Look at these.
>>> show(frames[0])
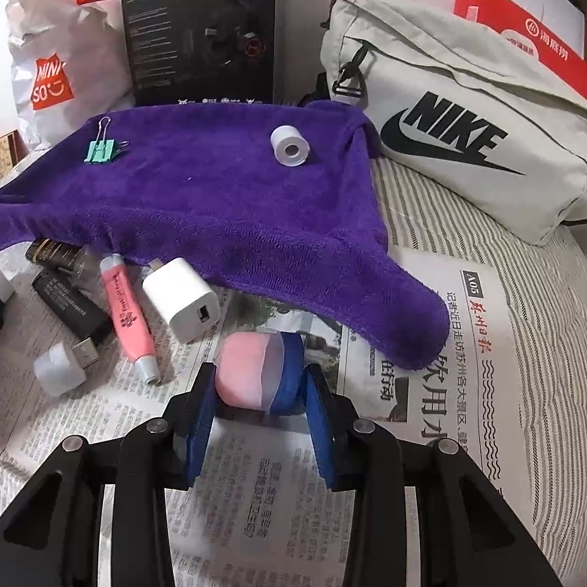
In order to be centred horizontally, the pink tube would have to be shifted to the right.
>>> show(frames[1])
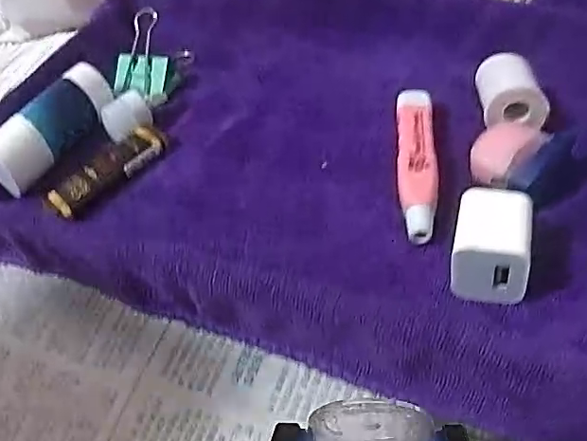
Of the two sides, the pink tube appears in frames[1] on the right.
